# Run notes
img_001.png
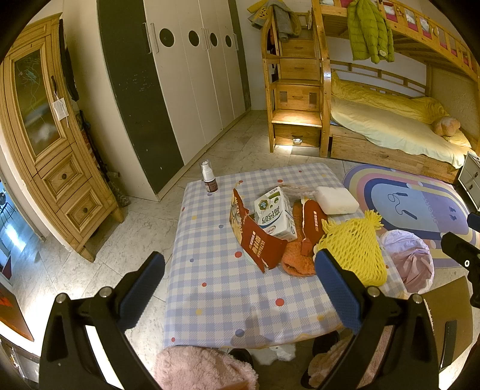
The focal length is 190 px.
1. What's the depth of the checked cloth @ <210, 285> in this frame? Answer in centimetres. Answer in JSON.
{"answer_cm": 31.7}
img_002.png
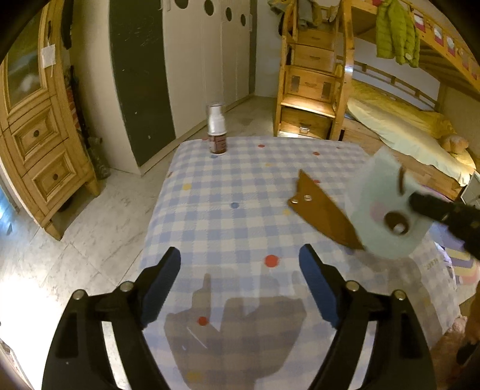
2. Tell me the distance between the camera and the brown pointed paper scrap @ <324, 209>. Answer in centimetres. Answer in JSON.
{"answer_cm": 23.2}
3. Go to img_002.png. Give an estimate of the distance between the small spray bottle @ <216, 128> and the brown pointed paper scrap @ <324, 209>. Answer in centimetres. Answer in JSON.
{"answer_cm": 21.7}
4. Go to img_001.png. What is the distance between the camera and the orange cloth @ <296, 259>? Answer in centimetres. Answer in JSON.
{"answer_cm": 29.3}
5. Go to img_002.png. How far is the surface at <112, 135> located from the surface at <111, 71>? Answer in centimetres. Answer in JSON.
{"answer_cm": 39.1}
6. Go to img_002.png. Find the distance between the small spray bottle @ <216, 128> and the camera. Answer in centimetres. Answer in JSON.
{"answer_cm": 29.8}
